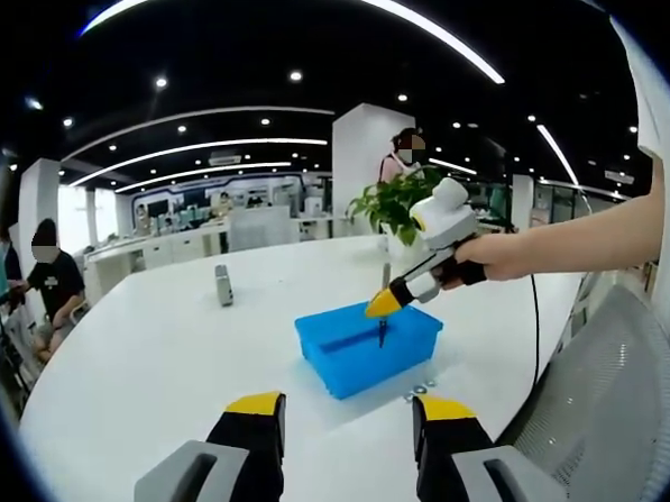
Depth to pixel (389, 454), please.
15 centimeters
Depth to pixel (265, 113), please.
365 centimeters
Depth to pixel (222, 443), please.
5 centimeters
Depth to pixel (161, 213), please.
416 centimeters
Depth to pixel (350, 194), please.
340 centimeters
